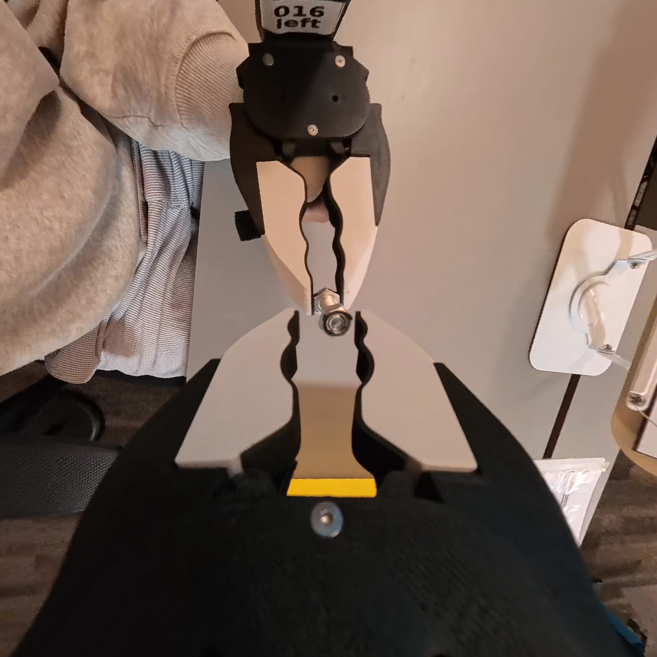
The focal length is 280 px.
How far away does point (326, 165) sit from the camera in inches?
7.24

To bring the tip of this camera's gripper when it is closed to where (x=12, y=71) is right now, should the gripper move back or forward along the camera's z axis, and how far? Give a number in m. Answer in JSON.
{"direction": "forward", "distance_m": 0.037}

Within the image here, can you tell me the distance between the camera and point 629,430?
0.304m

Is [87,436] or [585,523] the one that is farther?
[87,436]

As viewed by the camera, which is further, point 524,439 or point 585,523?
point 585,523

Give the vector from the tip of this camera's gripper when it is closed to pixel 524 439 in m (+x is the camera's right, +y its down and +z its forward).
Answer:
(0.330, 0.194, 0.317)

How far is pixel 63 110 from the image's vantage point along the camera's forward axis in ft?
0.761

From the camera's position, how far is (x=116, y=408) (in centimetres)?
100.3

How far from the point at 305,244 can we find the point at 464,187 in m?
0.288

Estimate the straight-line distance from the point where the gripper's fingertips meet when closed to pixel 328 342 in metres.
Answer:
0.211

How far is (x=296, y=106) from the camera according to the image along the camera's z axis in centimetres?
15.5

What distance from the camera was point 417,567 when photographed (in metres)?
0.045

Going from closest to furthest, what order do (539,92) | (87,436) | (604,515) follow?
(539,92)
(87,436)
(604,515)

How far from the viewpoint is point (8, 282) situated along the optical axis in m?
0.183

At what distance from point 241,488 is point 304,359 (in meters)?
0.292

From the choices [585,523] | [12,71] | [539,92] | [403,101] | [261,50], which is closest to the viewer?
[261,50]

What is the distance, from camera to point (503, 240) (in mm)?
374

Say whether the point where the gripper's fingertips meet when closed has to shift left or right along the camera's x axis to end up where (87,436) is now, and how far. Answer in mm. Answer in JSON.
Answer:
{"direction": "left", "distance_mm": 826}

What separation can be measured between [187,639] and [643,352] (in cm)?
43.7

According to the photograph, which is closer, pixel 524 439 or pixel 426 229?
pixel 426 229

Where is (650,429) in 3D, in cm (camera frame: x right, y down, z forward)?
(33.7, 10.5, 28.8)

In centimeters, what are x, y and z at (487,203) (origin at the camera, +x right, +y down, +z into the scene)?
(20.6, -16.3, 35.8)

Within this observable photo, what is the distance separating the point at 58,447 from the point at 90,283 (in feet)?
0.562

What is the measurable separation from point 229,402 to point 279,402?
1.4 centimetres

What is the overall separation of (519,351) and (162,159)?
1.805ft

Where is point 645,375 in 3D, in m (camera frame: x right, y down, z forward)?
(0.325, 0.048, 0.283)

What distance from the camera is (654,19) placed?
0.349 meters
